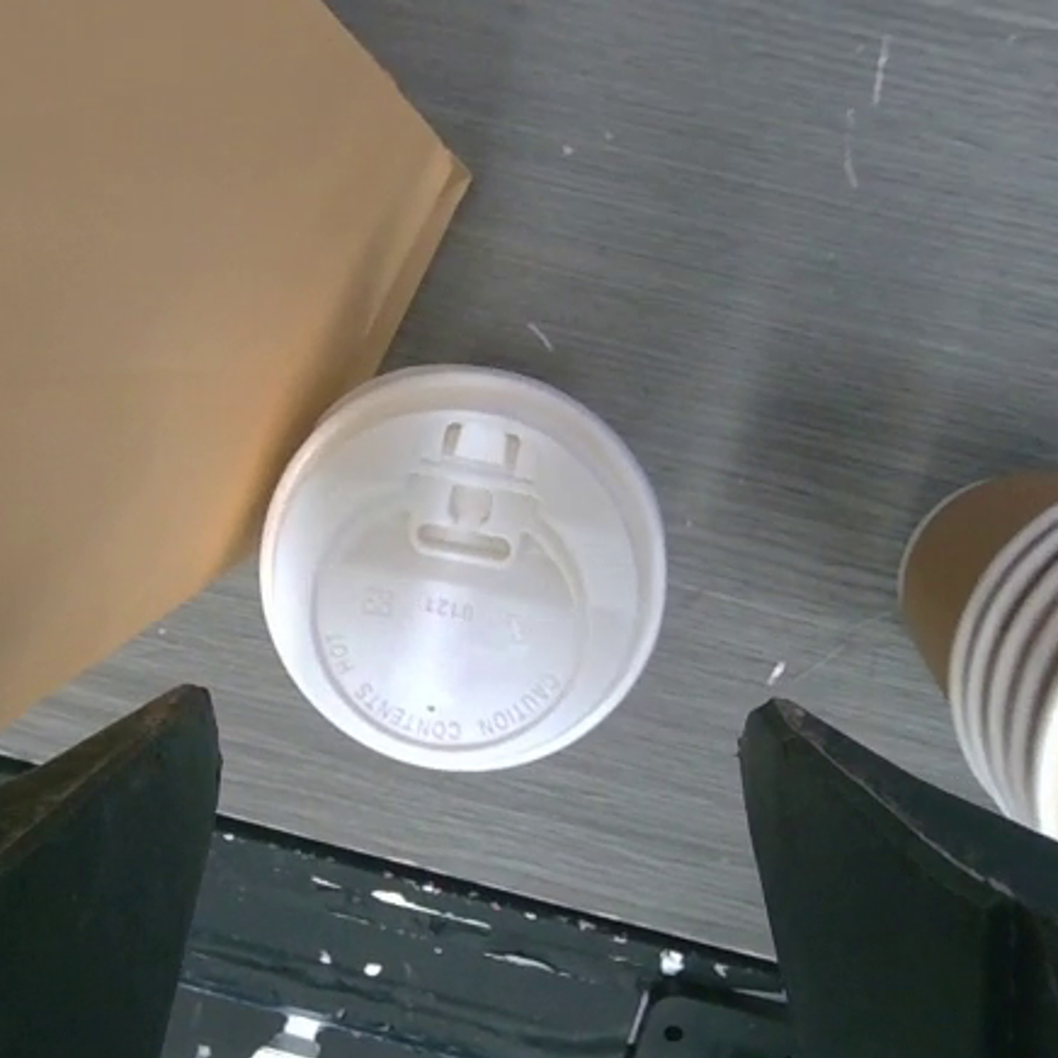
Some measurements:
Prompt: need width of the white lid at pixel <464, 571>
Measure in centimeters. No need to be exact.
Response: 9 centimeters

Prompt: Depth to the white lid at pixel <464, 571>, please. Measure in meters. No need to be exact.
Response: 0.22 meters

